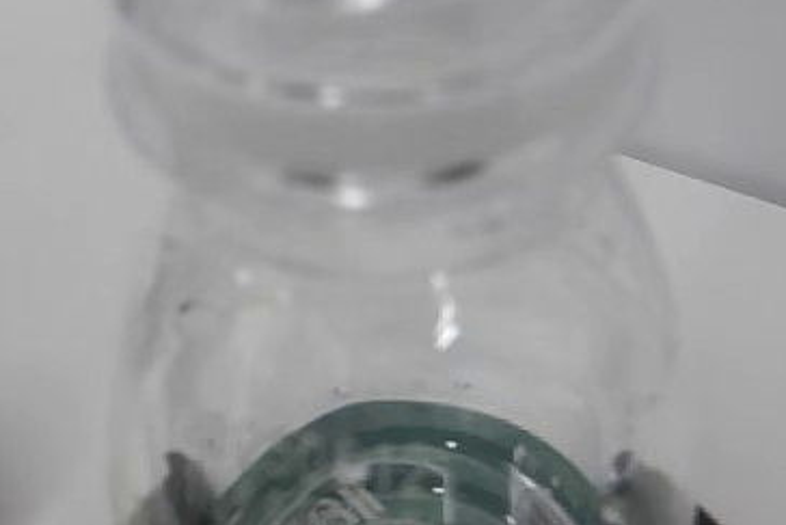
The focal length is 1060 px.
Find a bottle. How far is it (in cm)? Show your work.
Pixel: (445, 113)
Opposite edges: (126, 358), (674, 343)
Span in the image = sqrt((674 - 126)^2 + (358 - 343)^2) = 548 px
Actual span: about 20.7 cm
Depth = focal length * actual span / span in the image = 1060 * 20.7 / 548 = 40.0 cm
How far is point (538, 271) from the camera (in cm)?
41.9
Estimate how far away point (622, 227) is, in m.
0.434
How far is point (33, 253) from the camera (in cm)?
44.1
